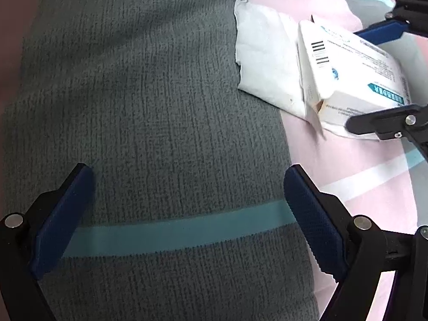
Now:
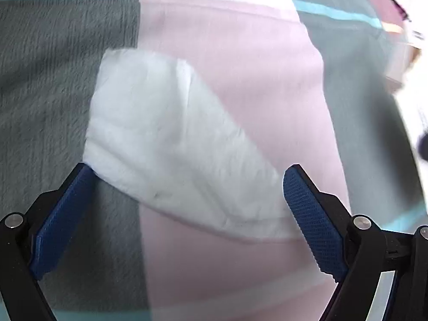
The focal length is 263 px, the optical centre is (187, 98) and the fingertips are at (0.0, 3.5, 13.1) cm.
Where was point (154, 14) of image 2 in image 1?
out of view
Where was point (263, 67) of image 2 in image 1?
[331, 24]
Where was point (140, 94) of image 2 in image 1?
[269, 31]
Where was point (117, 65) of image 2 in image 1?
[246, 11]
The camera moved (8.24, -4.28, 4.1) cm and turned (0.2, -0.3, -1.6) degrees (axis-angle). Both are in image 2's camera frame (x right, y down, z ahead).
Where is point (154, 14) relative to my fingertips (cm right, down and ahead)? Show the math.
Same point in image 1: out of view, so can't triangulate
Depth ≈ 16.4 cm
Right of the camera ≈ -2.1 cm
Down from the camera ≈ -5.4 cm
From the fingertips = (right, down, depth) − fingertips = (-2.1, -5.4, 16.4) − (0.0, 3.5, 13.1) = (-2.1, -8.9, 3.3) cm
Would closing now pinch that exact spot? no
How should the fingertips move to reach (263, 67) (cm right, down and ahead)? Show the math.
Same point in image 1: (331, 24)
Lens distortion: too large to triangulate
Depth ≈ 16.8 cm
Right of the camera ≈ 5.1 cm
Down from the camera ≈ -2.1 cm
From the fingertips = (right, down, depth) − fingertips = (5.1, -2.1, 16.8) − (0.0, 3.5, 13.1) = (5.1, -5.6, 3.7) cm
Would closing now pinch that exact spot? no
